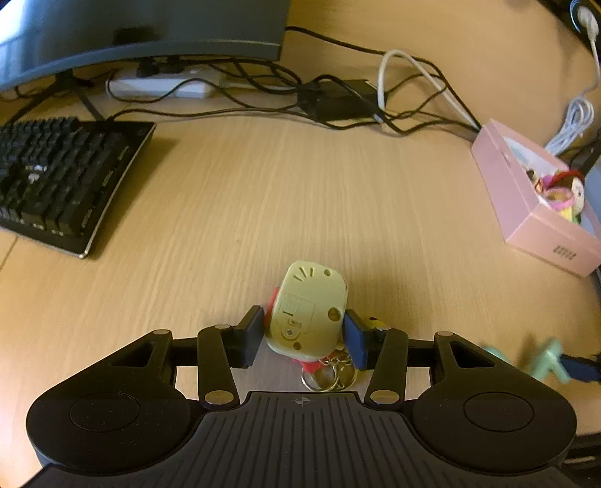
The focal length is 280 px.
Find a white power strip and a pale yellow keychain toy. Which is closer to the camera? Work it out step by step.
White power strip: pixel (162, 86), depth ≈ 28.1 cm
Pale yellow keychain toy: pixel (308, 307), depth ≈ 13.8 cm
Comparison: 13.8 < 28.1
Closer to the camera: pale yellow keychain toy
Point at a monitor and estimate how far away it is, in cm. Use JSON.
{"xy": [142, 33], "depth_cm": 16.9}
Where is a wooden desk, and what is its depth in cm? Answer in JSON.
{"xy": [300, 195], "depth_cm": 23.4}
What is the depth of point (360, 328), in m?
0.112
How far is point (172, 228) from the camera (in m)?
0.194
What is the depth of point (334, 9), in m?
0.252
